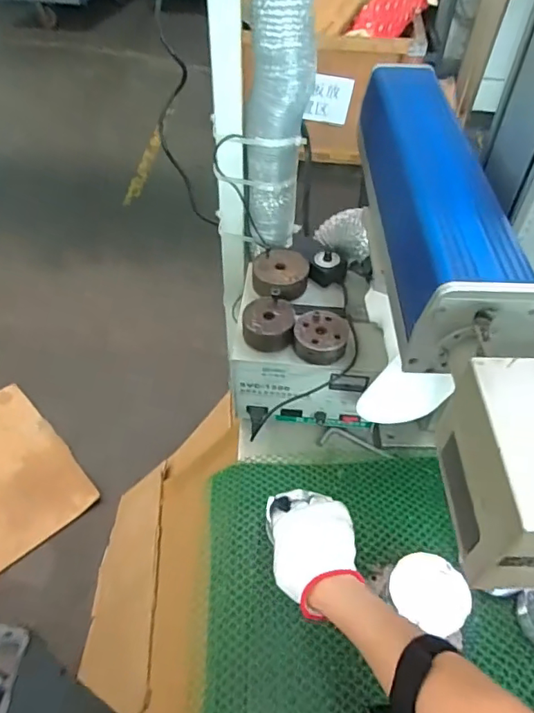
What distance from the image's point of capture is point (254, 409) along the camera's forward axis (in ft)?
2.497

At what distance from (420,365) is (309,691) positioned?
367 mm

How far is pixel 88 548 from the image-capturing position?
137.3 centimetres

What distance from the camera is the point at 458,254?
1.359ft

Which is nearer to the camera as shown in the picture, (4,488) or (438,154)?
(438,154)

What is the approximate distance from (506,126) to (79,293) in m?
1.650

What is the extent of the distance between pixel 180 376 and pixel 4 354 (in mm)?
630

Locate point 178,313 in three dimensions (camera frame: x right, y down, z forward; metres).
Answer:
(-0.316, -0.154, 1.819)

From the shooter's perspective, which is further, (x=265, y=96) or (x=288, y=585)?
(x=265, y=96)

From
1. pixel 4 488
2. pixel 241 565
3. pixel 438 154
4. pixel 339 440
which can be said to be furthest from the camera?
pixel 4 488

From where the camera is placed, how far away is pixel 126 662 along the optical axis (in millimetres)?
977

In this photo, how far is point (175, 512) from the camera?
3.739 ft

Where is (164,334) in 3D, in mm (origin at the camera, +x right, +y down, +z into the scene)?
(-363, -77, 1811)

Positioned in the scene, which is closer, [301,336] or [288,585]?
[288,585]

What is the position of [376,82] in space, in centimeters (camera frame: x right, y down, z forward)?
(14.2, -35.5, 66.2)

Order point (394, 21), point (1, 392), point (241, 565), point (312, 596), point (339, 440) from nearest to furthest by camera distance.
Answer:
point (312, 596) → point (241, 565) → point (339, 440) → point (1, 392) → point (394, 21)

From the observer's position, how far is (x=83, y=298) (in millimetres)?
1876

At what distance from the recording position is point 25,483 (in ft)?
4.899

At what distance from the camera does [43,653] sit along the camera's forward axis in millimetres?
274

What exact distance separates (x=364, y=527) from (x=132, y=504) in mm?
851

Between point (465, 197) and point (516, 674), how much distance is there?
0.503 m

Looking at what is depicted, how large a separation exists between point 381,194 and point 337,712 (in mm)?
554

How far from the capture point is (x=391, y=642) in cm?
40.9
